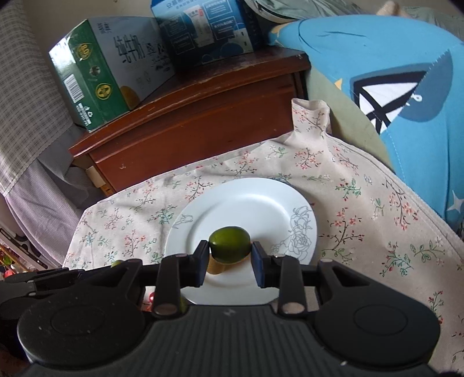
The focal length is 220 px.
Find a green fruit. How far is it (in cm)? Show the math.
Position in the image: (229, 244)
Edges: (227, 226), (233, 263)
Size in pixels = √((233 − 227)² + (263 − 226)²) = 37 px
Physical size ≈ 2.5 cm
Distance from the camera = focal length × physical size / size in pixels = 220 × 2.5 / 37 = 14.9 cm
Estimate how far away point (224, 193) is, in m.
0.338
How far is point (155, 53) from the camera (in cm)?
42.6
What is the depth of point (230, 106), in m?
0.350
